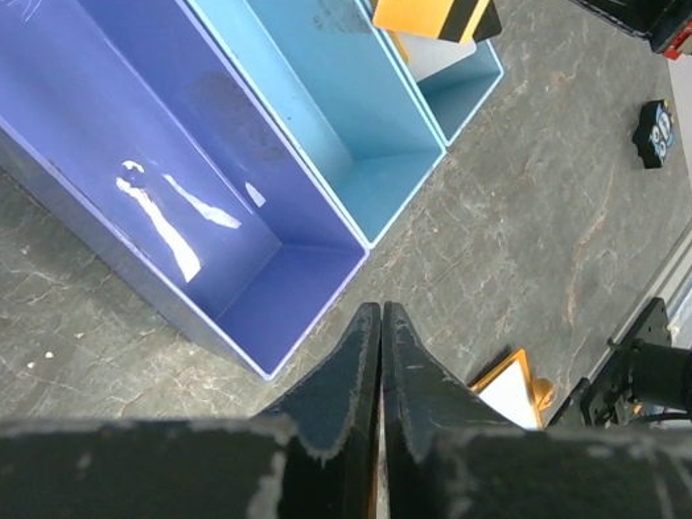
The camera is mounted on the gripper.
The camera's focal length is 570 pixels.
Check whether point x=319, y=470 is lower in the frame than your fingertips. yes
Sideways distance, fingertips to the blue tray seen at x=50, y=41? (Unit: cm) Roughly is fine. left by 14
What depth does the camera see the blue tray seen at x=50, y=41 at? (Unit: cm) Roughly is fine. 23
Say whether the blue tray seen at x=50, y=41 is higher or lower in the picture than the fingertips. higher
